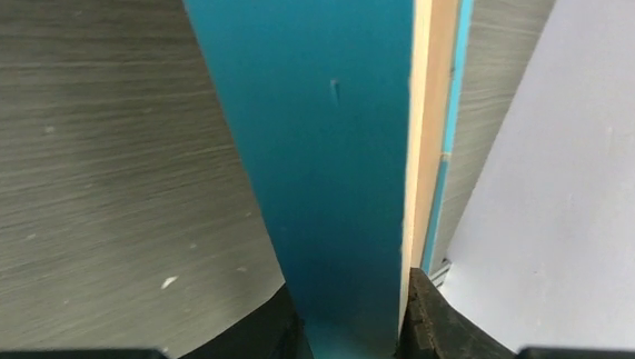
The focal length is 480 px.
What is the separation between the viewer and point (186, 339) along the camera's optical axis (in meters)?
0.354

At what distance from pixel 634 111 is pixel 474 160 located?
0.207 metres

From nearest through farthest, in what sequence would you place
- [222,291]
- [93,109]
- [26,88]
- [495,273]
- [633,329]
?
[26,88]
[93,109]
[222,291]
[633,329]
[495,273]

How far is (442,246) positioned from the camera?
0.727 meters

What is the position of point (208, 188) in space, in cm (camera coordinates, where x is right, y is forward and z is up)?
(-6.5, 30.2, -0.6)

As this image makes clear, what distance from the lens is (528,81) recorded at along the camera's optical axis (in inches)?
25.34

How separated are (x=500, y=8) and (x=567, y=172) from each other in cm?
27.7

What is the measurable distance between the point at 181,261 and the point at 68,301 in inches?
2.71

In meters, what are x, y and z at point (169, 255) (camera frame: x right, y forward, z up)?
(-0.090, 0.302, -0.047)

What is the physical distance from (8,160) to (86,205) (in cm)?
4.3

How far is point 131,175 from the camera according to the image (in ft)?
0.843

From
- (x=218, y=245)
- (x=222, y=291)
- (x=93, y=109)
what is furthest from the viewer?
(x=222, y=291)

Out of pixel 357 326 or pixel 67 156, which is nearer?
pixel 357 326

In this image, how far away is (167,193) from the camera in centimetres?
27.9

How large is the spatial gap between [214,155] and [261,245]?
10.3cm

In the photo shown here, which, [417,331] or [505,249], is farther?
[505,249]

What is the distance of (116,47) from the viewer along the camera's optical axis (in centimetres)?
22.1

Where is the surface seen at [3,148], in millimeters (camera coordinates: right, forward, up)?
(-125, 207, 12)

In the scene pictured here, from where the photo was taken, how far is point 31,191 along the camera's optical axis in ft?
0.731

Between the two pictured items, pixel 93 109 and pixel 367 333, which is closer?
pixel 367 333

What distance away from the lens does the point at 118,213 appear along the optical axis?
26.2 centimetres

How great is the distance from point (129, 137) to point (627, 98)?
590 millimetres

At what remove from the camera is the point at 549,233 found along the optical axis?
669mm
